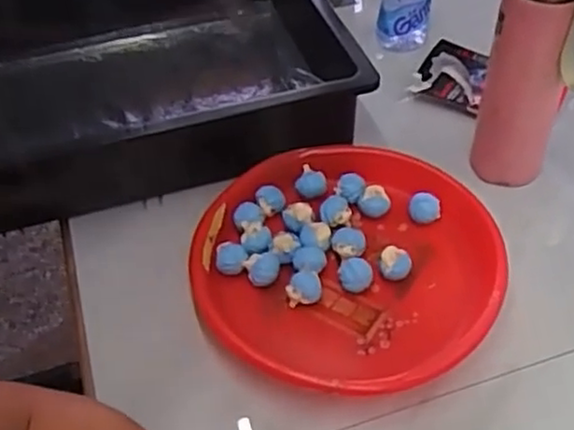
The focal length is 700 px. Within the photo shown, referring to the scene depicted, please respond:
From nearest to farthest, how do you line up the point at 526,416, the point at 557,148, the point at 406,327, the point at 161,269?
1. the point at 526,416
2. the point at 406,327
3. the point at 161,269
4. the point at 557,148

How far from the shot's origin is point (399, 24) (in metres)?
0.782

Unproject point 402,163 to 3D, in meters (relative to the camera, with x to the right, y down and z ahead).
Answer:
(0.106, -0.047, 0.636)

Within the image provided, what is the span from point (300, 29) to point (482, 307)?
454mm

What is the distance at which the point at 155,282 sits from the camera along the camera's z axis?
1.957ft

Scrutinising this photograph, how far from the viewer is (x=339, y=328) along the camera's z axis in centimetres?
55.3

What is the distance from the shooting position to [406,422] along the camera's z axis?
1.644ft

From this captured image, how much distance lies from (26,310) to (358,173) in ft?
3.400

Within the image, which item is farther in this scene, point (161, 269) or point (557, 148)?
point (557, 148)

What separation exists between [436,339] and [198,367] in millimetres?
184

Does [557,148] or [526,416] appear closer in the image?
[526,416]

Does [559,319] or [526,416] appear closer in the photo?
[526,416]

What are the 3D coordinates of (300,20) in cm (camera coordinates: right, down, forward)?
(1.6, -23.4, 83.8)

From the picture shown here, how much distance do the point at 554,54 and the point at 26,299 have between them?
122.7cm

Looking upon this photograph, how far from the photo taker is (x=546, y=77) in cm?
56.4

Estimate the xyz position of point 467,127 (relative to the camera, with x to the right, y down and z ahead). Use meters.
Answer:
(0.188, -0.092, 0.721)

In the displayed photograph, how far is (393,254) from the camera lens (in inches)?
22.45

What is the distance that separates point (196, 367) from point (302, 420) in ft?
0.308

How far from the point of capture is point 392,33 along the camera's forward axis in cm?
79.4

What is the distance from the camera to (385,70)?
2.696ft

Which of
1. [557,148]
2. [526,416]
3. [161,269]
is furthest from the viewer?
[557,148]

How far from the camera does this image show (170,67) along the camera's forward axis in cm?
77.8

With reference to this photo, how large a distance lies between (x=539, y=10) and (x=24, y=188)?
45.9 centimetres
